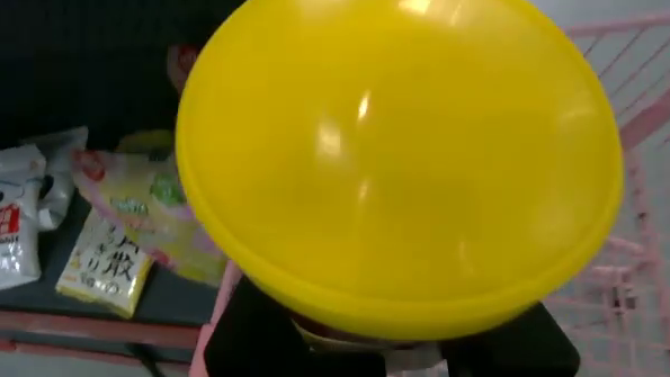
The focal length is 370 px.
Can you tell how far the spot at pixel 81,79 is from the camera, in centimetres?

That's 50.8 cm.

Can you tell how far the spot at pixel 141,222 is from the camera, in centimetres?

That's 37.2 cm.

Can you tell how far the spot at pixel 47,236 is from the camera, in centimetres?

That's 55.6 cm.

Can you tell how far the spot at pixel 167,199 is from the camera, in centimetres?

That's 32.5 cm.

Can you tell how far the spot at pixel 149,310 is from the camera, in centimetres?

That's 46.7 cm.

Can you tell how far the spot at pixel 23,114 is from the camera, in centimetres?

That's 60.3 cm.

